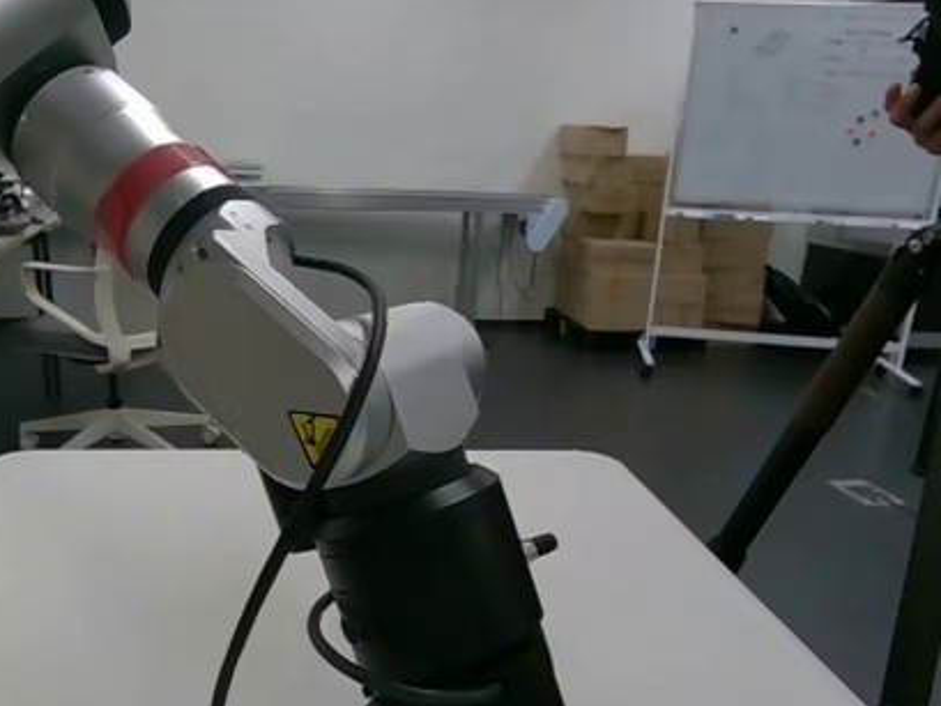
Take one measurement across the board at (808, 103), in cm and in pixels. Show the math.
True span ≈ 89.7 cm
Edges: (804, 215), (812, 6)
Span in pixels = sqrt((812 - 804)^2 + (215 - 6)^2) = 209 px
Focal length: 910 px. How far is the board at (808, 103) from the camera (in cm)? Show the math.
Distance = focal length * true span / span in pixels = 910 * 89.7 / 209 = 390.6 cm
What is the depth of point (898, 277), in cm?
93.3
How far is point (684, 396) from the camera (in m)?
4.060
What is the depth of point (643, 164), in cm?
473.0
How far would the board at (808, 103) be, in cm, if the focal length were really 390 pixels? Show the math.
Distance = focal length * true span / span in pixels = 390 * 89.7 / 209 = 167.4 cm
